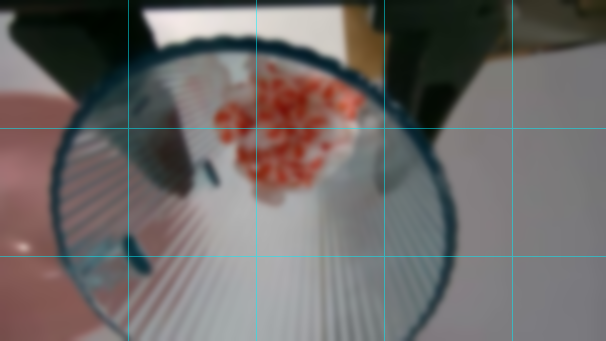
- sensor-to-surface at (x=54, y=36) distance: 6.5 centimeters.
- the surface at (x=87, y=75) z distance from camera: 7.3 centimeters.
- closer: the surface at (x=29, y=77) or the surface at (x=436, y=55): The surface at (x=436, y=55).
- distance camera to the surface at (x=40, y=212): 21.4 centimeters.
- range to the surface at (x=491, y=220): 39.9 centimeters.
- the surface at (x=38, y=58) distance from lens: 6.8 centimeters.
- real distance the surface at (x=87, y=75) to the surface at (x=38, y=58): 0.9 centimeters.
